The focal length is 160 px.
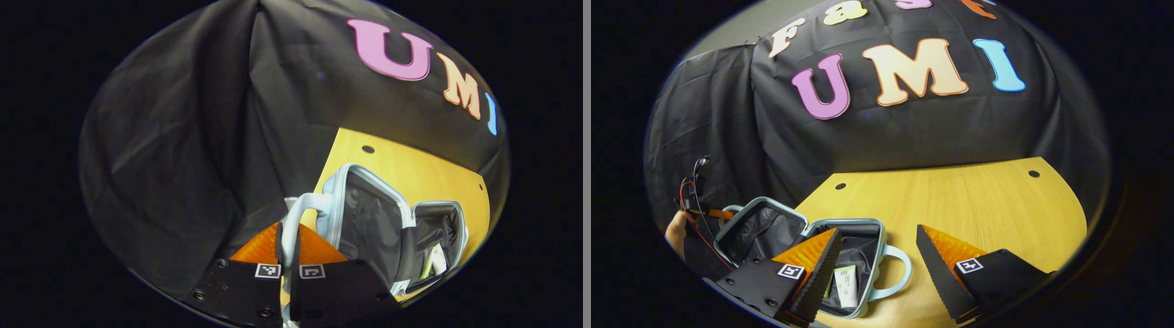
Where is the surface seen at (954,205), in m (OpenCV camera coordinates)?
(0.232, 0.151, 0.443)

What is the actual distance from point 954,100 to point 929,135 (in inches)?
7.72

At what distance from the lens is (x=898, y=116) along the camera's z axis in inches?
23.02

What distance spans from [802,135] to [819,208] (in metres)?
0.42

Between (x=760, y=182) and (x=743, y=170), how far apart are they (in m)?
0.13

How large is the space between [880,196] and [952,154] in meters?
0.36

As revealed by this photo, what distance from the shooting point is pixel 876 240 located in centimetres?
37.0

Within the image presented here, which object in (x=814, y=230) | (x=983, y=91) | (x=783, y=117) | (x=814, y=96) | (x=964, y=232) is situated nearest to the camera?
(x=964, y=232)

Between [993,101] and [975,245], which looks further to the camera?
[993,101]

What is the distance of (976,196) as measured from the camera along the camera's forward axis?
1.473 ft

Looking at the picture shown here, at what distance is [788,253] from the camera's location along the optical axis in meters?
0.09

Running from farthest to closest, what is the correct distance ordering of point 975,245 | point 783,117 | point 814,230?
point 783,117 → point 814,230 → point 975,245

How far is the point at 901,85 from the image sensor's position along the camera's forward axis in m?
0.52

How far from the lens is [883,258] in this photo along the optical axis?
29.5 centimetres

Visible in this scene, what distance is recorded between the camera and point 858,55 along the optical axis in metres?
0.48

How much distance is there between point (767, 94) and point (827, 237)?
94.5 centimetres

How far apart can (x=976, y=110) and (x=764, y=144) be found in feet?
3.73

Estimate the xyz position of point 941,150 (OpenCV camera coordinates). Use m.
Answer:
(0.249, -0.065, 0.620)

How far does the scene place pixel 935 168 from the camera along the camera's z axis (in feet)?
2.22

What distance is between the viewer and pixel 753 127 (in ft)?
2.15

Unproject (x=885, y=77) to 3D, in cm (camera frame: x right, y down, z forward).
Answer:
(1.4, -38.3, 51.2)

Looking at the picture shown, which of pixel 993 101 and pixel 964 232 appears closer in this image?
pixel 964 232

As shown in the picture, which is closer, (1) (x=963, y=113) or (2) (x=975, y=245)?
(2) (x=975, y=245)
